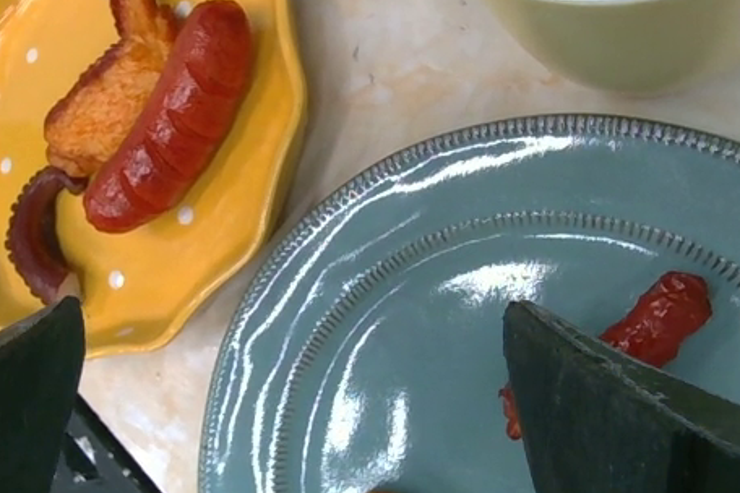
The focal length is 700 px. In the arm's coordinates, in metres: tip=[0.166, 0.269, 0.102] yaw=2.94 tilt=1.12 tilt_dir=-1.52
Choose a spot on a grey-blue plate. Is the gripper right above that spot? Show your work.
Grey-blue plate: at (541, 208)
Spot straight below the gripper: (414, 328)
Error right in the image ~ 0.041 m
Error up in the image ~ 0.033 m
Image right, in the arm's axes = (cos(yaw), sin(yaw)) = (cos(2.94), sin(2.94)) = (-0.980, 0.200)
Image up, in the arm's axes = (-sin(yaw), cos(yaw)) = (-0.200, -0.980)
Move = error right * image right + error up * image up = 0.041 * (-0.980, 0.200) + 0.033 * (-0.200, -0.980) = (-0.047, -0.024) m
Target = tip + move = (0.166, 0.269) + (-0.047, -0.024) = (0.119, 0.245) m
Length of the move = sqrt((-0.047)**2 + (-0.024)**2) = 0.053 m
Lined up (within 0.02 m)? 0.053 >= 0.02, so no
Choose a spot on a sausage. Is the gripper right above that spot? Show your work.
Sausage: at (145, 179)
Spot straight below the gripper: (414, 328)
Error right in the image ~ -0.088 m
Error up in the image ~ 0.051 m
Image right, in the arm's axes = (cos(yaw), sin(yaw)) = (cos(2.94), sin(2.94)) = (-0.980, 0.200)
Image up, in the arm's axes = (-sin(yaw), cos(yaw)) = (-0.200, -0.980)
Move = error right * image right + error up * image up = -0.088 * (-0.980, 0.200) + 0.051 * (-0.200, -0.980) = (0.076, -0.068) m
Target = tip + move = (0.166, 0.269) + (0.076, -0.068) = (0.242, 0.201) m
Length of the move = sqrt(0.076**2 + (-0.068)**2) = 0.102 m
Lined up (within 0.02 m)? 0.102 >= 0.02, so no
